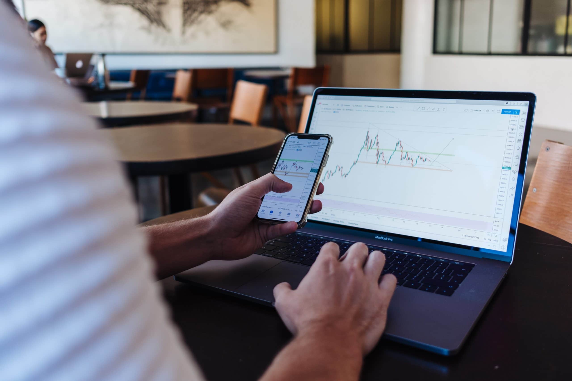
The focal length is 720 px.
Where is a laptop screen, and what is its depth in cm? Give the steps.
Pixel: (423, 167)
Edges: (308, 131), (521, 180)
Apparent span = √((521 - 308)² + (180 - 131)²) = 219 px
Real span ≈ 31.0 cm
Depth = focal length × real span / apparent span = 720 × 31.0 / 219 = 101.9 cm
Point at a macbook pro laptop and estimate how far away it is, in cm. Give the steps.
Pixel: (409, 205)
Edges: (252, 299), (532, 116)
Apparent span = √((532 - 252)² + (299 - 116)²) = 334 px
Real span ≈ 46.4 cm
Depth = focal length × real span / apparent span = 720 × 46.4 / 334 = 100.0 cm
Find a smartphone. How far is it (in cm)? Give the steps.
Pixel: (299, 175)
Edges: (277, 223), (314, 134)
Apparent span = √((314 - 277)² + (223 - 134)²) = 96 px
Real span ≈ 13.7 cm
Depth = focal length × real span / apparent span = 720 × 13.7 / 96 = 102.8 cm
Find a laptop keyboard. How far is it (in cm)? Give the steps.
Pixel: (394, 263)
Edges: (268, 242), (465, 276)
Apparent span = √((465 - 268)² + (276 - 242)²) = 200 px
Real span ≈ 26.5 cm
Depth = focal length × real span / apparent span = 720 × 26.5 / 200 = 95.4 cm
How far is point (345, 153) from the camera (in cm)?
108.4
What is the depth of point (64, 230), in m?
0.44
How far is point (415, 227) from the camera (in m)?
1.01
